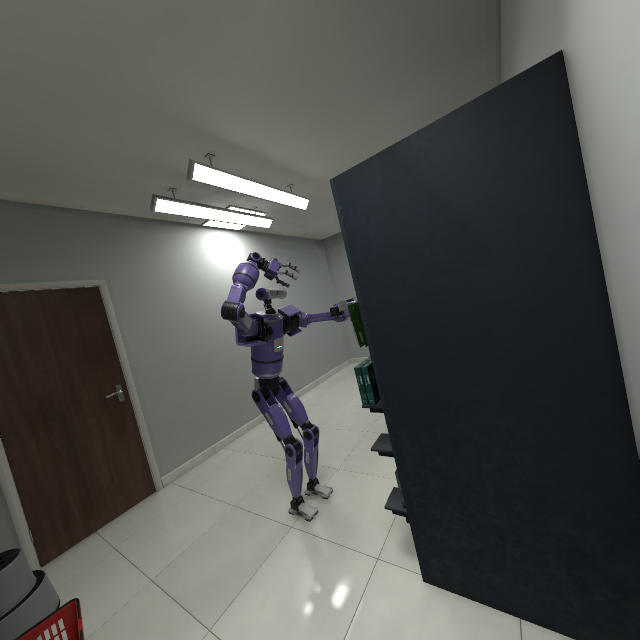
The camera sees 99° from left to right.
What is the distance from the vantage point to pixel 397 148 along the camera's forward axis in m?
0.988

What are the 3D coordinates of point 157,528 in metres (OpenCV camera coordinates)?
(-1.230, 1.579, 2.052)

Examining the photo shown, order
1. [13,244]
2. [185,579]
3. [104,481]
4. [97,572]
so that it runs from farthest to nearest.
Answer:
[104,481]
[13,244]
[97,572]
[185,579]

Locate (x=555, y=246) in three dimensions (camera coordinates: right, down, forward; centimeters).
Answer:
(69.4, -21.7, 79.9)

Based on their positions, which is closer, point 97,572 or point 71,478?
point 97,572

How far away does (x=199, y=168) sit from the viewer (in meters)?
1.983

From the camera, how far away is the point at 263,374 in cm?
183.8

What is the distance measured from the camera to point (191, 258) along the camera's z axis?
324.5cm

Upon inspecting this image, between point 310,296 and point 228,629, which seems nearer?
point 228,629

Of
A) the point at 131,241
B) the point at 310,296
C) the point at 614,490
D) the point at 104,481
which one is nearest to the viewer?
the point at 614,490

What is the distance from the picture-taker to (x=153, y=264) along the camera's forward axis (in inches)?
113.39

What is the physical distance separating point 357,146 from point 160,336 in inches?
106.21

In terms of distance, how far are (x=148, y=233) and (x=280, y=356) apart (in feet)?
7.229

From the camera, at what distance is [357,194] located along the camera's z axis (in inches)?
43.33

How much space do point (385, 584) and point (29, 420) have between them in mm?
2595

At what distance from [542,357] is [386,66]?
75.39 inches

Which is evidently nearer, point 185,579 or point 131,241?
point 185,579

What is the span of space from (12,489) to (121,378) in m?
0.933

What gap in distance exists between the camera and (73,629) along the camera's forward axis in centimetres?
129.9

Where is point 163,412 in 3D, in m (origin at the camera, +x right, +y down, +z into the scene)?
(-1.571, 0.929, 2.721)

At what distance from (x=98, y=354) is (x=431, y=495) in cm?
274.9

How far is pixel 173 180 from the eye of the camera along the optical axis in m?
2.347

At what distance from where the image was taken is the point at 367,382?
1232 mm
